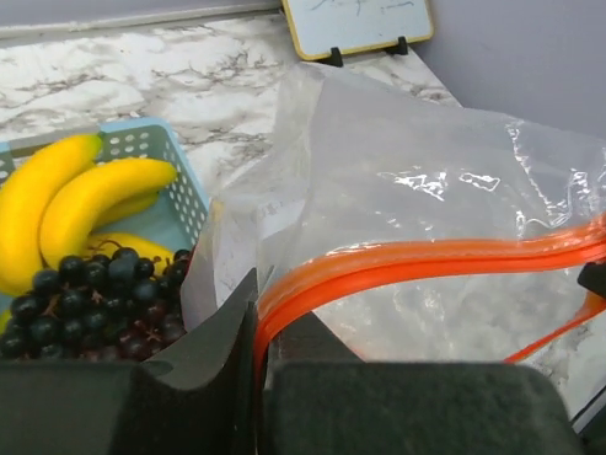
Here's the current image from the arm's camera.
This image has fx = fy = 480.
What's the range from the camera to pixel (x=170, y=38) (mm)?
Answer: 667 mm
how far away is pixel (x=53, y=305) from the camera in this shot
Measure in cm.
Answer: 33 cm
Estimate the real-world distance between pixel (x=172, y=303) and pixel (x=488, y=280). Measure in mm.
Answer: 414 mm
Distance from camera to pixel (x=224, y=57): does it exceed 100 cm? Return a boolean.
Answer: false
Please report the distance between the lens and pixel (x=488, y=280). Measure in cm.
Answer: 62 cm
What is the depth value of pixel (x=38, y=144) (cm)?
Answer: 42 cm
